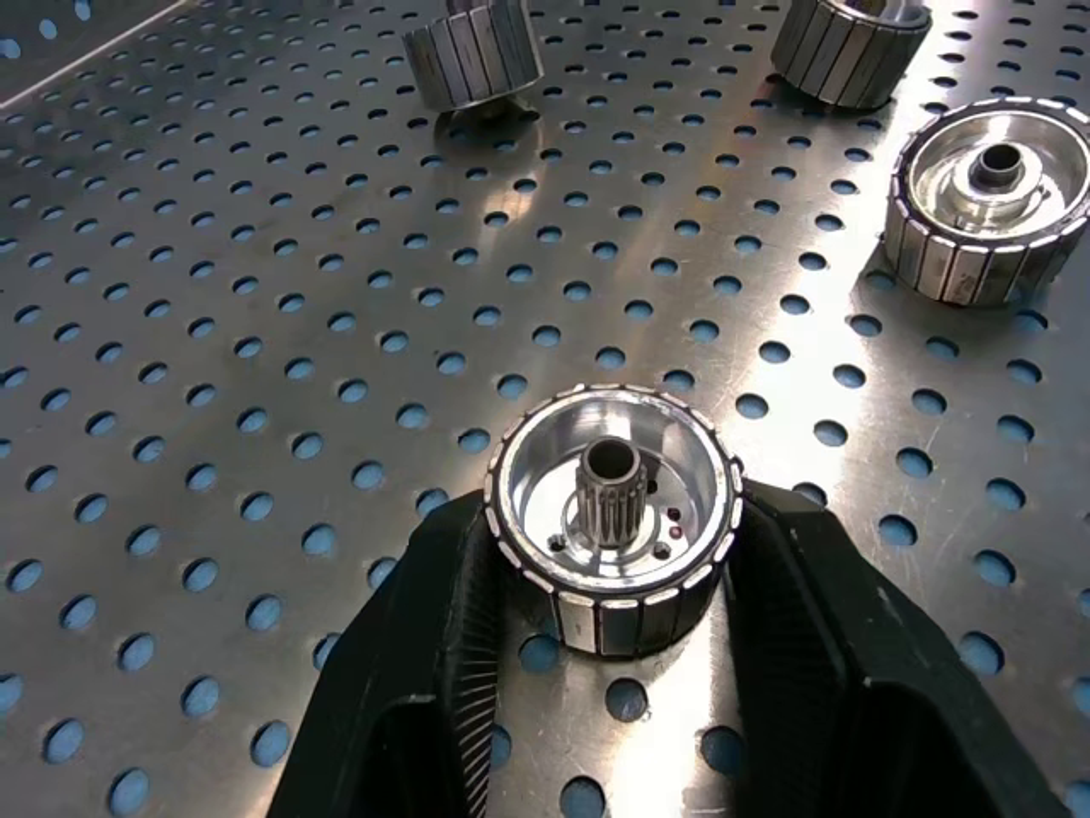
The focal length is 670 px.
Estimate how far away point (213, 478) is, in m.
0.128
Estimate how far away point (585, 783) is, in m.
0.092
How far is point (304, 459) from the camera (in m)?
0.129
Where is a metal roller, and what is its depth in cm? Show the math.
Pixel: (845, 51)
Opposite edges: (772, 54), (913, 54)
Apparent size = 913 - 772 = 141 px
Real size ≈ 3.6 cm
Distance = focal length * real size / apparent size = 670 * 3.6 / 141 = 17.1 cm
